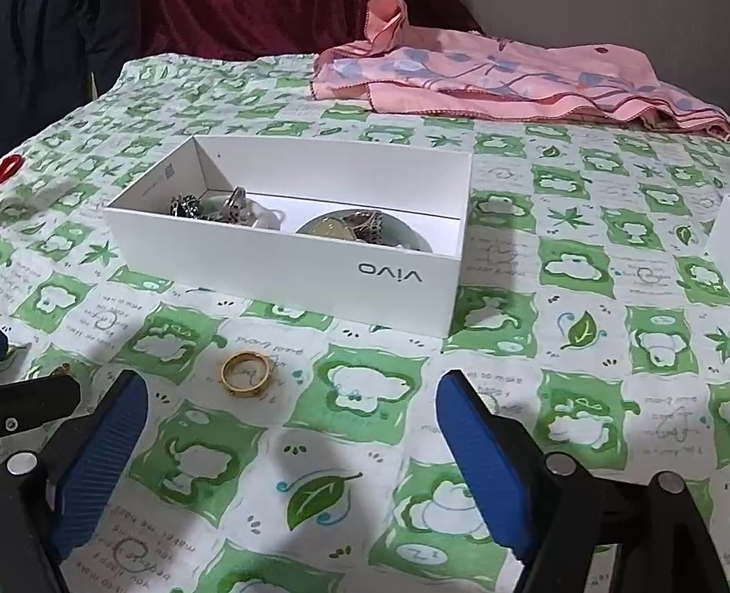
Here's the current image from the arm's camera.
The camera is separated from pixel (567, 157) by three hundred twelve millimetres.
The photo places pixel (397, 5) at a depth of four hundred eighty-six millimetres.
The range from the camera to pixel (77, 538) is fifty-eight millimetres.
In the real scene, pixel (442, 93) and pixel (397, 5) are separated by two hundred thirty-two millimetres, point to point.
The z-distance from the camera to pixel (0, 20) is five hundred thirty-three millimetres.
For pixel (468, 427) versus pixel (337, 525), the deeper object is pixel (337, 525).
